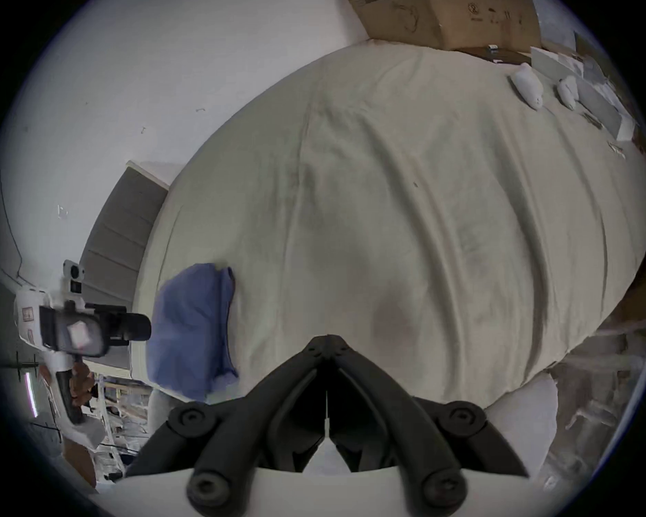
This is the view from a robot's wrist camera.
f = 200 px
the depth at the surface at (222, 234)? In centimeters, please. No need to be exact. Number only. 29
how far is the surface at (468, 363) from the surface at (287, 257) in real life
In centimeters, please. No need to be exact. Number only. 18
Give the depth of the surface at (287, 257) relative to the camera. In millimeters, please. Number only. 198
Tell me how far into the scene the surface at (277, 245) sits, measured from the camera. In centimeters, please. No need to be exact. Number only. 21
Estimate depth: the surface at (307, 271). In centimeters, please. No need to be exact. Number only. 18
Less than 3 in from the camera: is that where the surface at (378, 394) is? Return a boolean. true
